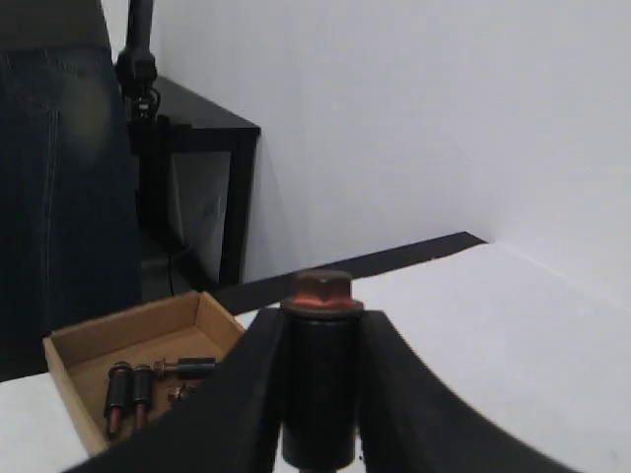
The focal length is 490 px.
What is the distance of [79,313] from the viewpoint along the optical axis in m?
1.08

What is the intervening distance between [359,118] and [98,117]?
0.54 m

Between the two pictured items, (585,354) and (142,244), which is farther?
(142,244)

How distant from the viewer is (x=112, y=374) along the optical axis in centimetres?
43.3

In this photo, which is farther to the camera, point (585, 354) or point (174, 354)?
point (585, 354)

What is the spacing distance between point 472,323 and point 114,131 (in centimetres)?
79.2

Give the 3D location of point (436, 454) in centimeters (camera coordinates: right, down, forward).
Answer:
(1.5, 3.0, 6.2)

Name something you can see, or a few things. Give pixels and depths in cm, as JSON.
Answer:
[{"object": "bolted sleeve", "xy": [317, 385], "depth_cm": 10.9}]

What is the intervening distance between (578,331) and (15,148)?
946mm

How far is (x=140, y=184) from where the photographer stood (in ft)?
7.17

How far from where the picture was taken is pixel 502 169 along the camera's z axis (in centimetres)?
83.2

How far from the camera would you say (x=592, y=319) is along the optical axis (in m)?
0.67

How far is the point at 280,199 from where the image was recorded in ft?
4.59

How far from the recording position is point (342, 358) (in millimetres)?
109

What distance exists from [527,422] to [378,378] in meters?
0.46

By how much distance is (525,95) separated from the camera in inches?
30.59

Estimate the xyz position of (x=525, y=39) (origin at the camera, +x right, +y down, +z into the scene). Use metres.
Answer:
(0.325, -0.272, 0.761)

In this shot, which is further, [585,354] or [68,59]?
[68,59]
